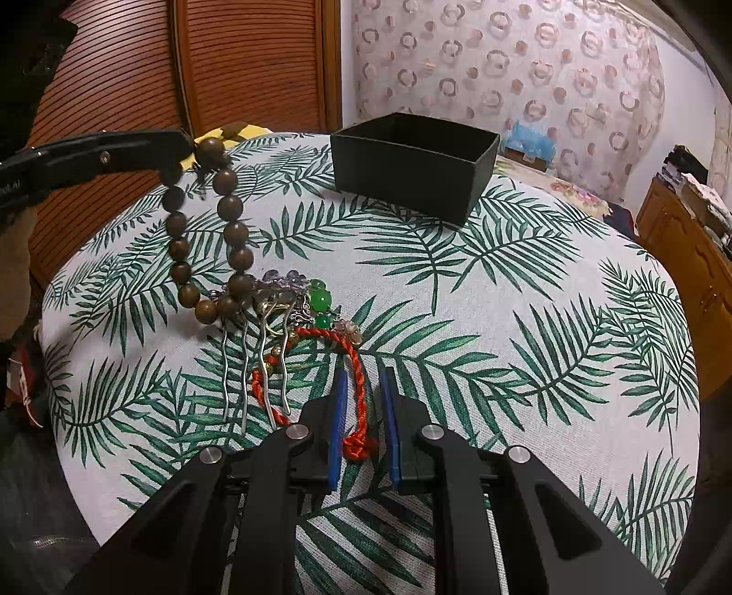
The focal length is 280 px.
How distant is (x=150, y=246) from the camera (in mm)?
215

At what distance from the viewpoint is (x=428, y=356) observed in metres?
0.140

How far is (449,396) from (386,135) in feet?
0.937

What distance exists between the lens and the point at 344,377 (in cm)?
11.5

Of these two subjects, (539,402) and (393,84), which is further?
(393,84)

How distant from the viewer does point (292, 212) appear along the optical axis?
229 mm

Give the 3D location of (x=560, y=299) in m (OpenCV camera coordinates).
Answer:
(0.136, -0.007, 0.162)

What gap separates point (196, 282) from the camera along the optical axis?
0.586 ft

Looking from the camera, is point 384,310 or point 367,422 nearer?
point 367,422

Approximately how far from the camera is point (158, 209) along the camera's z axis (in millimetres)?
267

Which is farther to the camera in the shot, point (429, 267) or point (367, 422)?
point (429, 267)

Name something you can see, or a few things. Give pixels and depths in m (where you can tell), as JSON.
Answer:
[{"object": "bracelet", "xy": [208, 229]}, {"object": "palm-leaf cloth", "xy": [526, 321], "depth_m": 0.151}, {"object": "red twisted cord", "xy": [361, 391]}]

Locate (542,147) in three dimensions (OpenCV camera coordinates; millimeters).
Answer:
(1200, -1089, 1388)

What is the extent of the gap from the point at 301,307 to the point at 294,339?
1.9 cm

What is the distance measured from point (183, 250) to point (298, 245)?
3.53 inches

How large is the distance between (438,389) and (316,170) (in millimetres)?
266

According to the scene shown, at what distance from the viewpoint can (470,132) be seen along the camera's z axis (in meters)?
0.247

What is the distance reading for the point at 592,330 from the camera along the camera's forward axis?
0.473 feet
